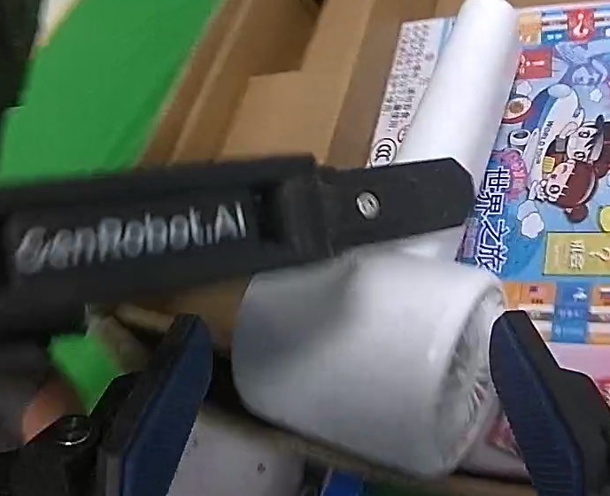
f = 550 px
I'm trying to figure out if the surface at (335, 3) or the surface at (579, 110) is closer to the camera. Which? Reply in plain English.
Of the surface at (579, 110) and the surface at (335, 3), the one nearer the lens is the surface at (579, 110).
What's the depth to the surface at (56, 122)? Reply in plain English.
The estimated depth of the surface at (56, 122) from the camera is 593 millimetres.
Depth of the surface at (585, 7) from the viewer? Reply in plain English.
Measured from the camera, the surface at (585, 7) is 191 millimetres away.
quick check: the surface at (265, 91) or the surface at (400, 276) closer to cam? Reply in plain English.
The nearer to the camera, of the surface at (265, 91) and the surface at (400, 276), is the surface at (400, 276).
